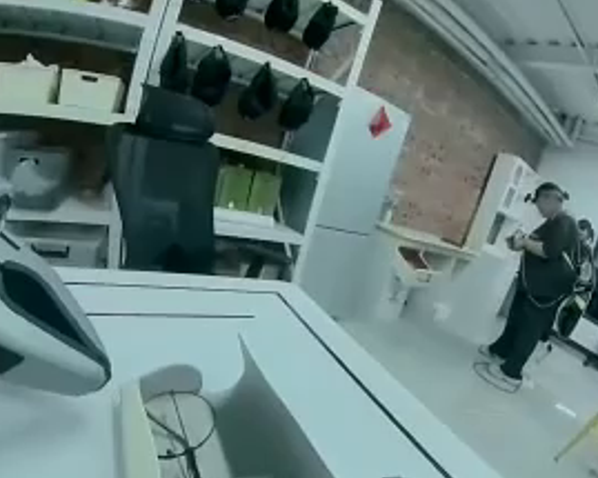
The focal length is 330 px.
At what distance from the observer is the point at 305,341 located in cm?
37.0

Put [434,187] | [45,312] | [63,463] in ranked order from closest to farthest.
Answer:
[63,463] < [45,312] < [434,187]

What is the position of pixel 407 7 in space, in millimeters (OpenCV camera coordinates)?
(835, -1963, 2545)

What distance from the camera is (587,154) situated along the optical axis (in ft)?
11.928

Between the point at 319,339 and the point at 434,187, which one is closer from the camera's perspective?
the point at 319,339

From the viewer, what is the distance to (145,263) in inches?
44.73

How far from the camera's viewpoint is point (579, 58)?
2.346 metres

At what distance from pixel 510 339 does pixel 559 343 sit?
196.3 cm

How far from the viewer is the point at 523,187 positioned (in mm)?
3626

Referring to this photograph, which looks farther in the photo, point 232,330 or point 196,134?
point 196,134

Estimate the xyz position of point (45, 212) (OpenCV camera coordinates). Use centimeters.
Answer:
(-105.9, -15.3, 128.3)

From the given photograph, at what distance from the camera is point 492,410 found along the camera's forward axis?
5.488ft

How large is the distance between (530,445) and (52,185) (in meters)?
2.700

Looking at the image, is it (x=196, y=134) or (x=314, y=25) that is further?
(x=314, y=25)

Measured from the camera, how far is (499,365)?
2.306 meters

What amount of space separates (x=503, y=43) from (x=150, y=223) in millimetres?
3747

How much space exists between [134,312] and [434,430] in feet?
1.075

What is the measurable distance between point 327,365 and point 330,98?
1873mm

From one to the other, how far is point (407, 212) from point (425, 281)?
3.172ft

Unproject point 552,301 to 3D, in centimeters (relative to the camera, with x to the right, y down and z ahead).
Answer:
(179.9, 37.3, 196.5)

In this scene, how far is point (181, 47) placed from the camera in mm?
1359

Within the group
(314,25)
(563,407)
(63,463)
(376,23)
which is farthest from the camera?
(376,23)

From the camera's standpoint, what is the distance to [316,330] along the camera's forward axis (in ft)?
1.323
